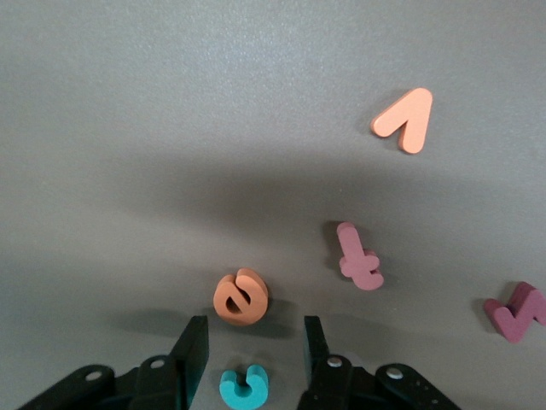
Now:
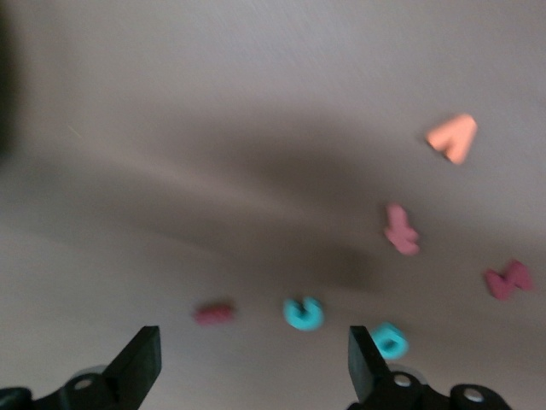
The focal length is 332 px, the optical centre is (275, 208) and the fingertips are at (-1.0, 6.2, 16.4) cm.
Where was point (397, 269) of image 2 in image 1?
[360, 312]
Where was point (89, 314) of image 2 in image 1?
out of view
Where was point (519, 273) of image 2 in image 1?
[532, 301]
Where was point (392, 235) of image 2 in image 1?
[347, 267]
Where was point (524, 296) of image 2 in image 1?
out of view
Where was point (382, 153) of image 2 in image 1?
[313, 153]
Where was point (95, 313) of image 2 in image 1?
out of view
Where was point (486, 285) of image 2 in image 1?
[490, 322]
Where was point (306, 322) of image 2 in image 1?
[248, 401]
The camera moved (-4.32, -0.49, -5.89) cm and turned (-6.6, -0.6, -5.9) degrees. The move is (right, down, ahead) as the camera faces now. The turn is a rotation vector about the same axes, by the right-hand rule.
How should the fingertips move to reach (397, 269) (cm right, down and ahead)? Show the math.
Same point in image 1: (360, 312)
Lens distortion: small
With the camera's turn undone = (360, 312) rotated by (6.6, 0.6, 5.9) degrees = (352, 280)
Disparity in x = 352 - 397 = -45 px
Pixels from centre = 352 - 275 = 77 px
Depth = (focal length · move right - pixels from centre · move ahead) / disparity = (332 · (-4.32) - 77 · (-5.89)) / (-45) = (-1434.24 - (-453.53)) / (-45) = -980.71 / (-45) = 21.8 cm
Right of the camera = (x - centre x) · depth / focal length = (397 - 275) · 21.8 / 332 = 8.0 cm
Down from the camera = (y - centre y) · depth / focal length = (269 - 208) · 21.8 / 332 = 4.0 cm
From the fingertips = (right, down, depth) - fingertips = (8.0, 4.0, 21.8) - (-1.0, 6.2, 16.4) = (9.0, -2.2, 5.4) cm
Between the fingers? no
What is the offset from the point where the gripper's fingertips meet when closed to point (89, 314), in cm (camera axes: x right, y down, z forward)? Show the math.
Same point in image 1: out of view, so can't triangulate
Estimated depth ≈ 25.4 cm
Right of the camera ≈ -14.4 cm
Down from the camera ≈ 8.2 cm
From the fingertips = (right, down, depth) - fingertips = (-14.4, 8.2, 25.4) - (-1.0, 6.2, 16.4) = (-13.4, 2.0, 9.0) cm
Between the fingers? no
